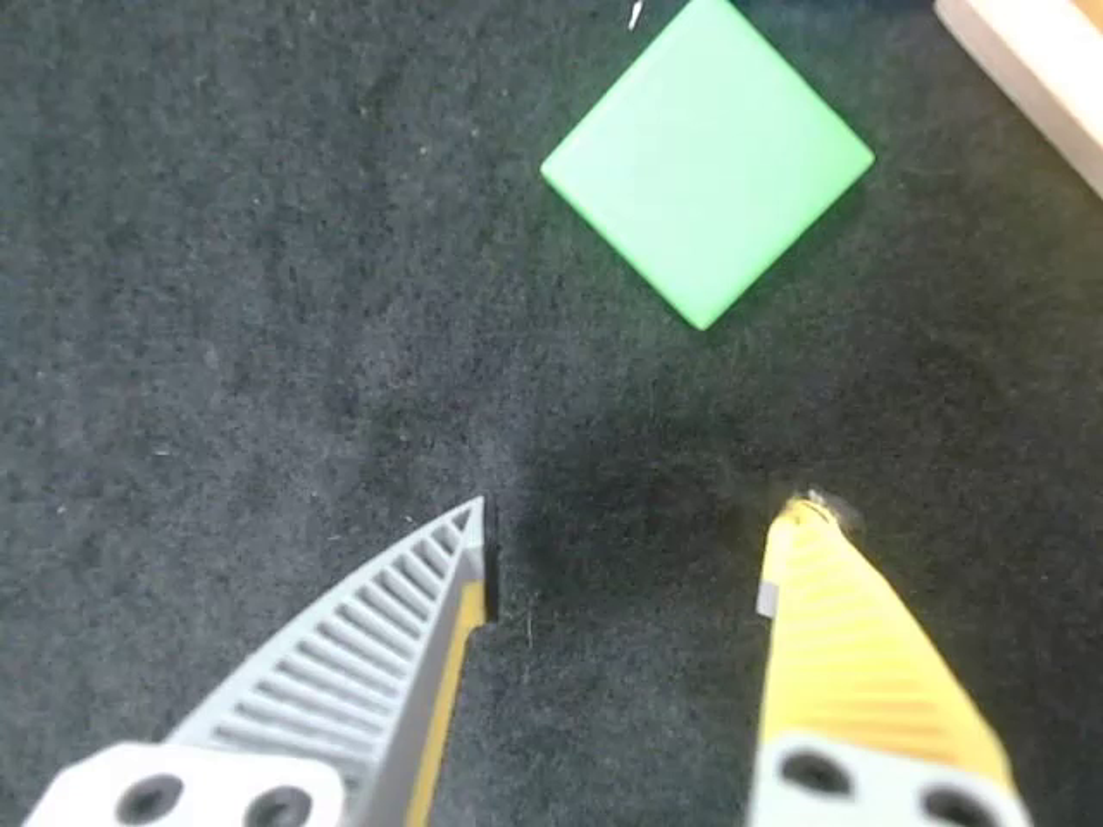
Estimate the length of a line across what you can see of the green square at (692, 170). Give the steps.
Real size: about 3.5 cm
Edge pixels: (614, 249), (793, 70)
Size in the image = sqrt((793 - 614)^2 + (249 - 70)^2) = 253 px
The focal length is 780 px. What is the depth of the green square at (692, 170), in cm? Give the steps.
Depth = focal length * real size / size in the image = 780 * 3.5 / 253 = 10.8 cm
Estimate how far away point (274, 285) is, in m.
0.129
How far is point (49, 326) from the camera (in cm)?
13.3
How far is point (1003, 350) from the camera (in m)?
0.123
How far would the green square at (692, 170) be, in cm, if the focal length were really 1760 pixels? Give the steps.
Depth = focal length * real size / size in the image = 1760 * 3.5 / 253 = 24.3 cm
